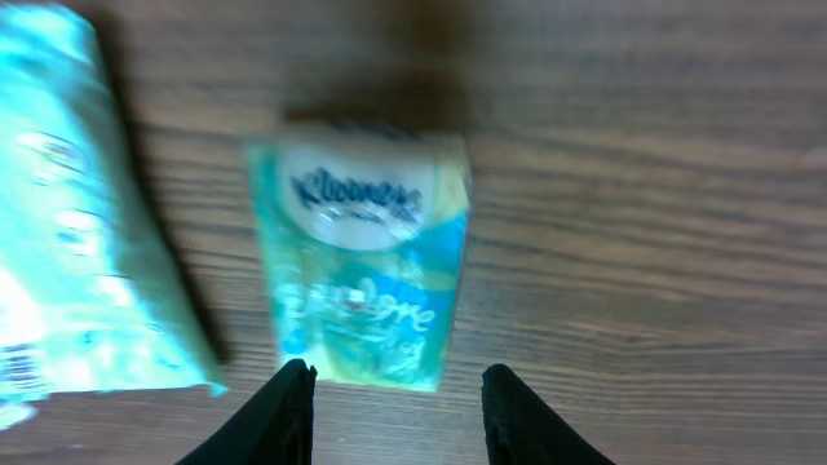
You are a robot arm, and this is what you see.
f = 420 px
If I want the fingers aimed exactly at the packet at (359,187), how do I shift them without going forward? -> 11 millimeters left and 41 millimeters up.
Along the approach direction, how far is the packet at (359,187) past the fingertips? -> Around 17 millimeters.
